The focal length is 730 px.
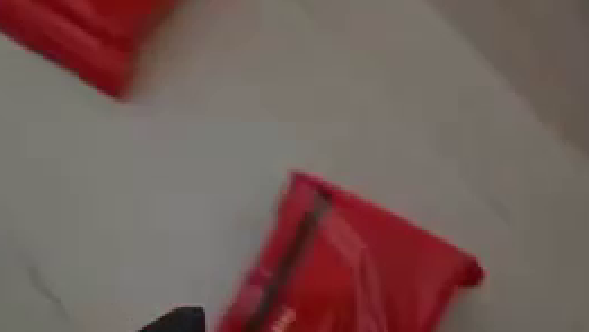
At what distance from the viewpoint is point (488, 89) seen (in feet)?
0.445

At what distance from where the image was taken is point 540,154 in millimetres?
131

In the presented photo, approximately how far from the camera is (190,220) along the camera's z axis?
13.7 centimetres

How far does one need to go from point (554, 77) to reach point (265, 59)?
54mm

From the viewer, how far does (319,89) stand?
141mm

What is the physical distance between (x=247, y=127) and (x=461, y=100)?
0.133ft

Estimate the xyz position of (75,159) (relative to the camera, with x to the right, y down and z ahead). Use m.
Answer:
(-0.043, -0.001, 0.145)

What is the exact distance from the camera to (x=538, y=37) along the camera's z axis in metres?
0.137

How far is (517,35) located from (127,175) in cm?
7.8

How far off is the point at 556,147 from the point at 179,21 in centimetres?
7.7

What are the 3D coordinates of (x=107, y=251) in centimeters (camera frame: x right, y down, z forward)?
(-3.5, 1.6, 13.8)

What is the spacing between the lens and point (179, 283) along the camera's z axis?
0.134 m

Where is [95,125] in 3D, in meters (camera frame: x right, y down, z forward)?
(-0.039, -0.008, 0.147)

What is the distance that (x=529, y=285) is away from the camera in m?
0.124

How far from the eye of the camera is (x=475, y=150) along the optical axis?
0.436 feet

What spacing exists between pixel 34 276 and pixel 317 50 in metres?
0.069

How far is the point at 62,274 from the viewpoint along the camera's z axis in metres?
0.139

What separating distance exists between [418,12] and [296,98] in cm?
2.9
